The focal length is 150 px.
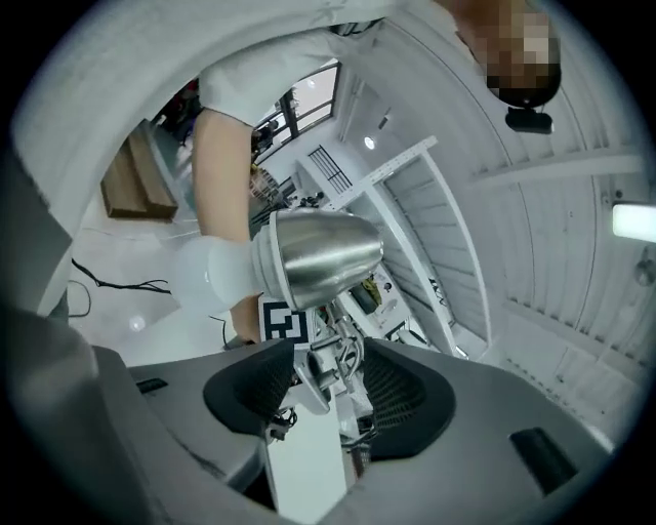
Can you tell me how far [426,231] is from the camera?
3.715 ft

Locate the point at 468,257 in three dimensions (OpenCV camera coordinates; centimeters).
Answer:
(95.7, -2.7, 83.4)

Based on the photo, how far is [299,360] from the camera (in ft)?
0.61

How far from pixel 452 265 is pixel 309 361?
4.440 ft

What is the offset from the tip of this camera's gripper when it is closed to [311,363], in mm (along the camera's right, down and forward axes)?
(-19, 104, 106)

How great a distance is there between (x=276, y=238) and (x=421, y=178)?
1092 millimetres

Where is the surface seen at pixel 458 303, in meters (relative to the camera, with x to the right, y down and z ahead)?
(1.327, 0.419, 1.266)

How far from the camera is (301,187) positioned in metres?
6.53

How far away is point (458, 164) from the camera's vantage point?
1236mm

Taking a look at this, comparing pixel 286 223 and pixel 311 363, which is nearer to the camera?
pixel 286 223

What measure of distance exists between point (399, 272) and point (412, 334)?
1.624ft

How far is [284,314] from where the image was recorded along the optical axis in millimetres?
169

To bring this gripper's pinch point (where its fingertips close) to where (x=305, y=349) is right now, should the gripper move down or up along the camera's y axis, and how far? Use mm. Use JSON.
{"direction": "down", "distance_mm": 46}

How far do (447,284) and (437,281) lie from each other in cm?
13.9

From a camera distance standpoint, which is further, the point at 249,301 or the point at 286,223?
the point at 249,301

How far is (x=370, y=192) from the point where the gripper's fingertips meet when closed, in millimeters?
707

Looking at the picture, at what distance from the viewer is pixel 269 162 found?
5219 millimetres

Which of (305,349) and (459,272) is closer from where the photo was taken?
(305,349)

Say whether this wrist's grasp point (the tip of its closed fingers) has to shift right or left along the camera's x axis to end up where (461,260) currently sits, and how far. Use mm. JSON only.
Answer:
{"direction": "right", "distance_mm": 990}

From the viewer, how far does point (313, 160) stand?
6183mm

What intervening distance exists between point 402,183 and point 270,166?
6.11m

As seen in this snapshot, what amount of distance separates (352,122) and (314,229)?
728.5 centimetres

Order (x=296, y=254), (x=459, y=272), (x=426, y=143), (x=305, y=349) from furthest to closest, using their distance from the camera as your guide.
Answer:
1. (x=459, y=272)
2. (x=426, y=143)
3. (x=305, y=349)
4. (x=296, y=254)

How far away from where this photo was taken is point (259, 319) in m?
0.17

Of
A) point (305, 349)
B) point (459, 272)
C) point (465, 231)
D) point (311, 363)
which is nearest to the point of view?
point (305, 349)

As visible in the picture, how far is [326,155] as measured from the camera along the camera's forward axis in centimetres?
616.1

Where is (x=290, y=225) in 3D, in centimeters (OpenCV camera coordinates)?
(-1.7, -1.7, 6.9)
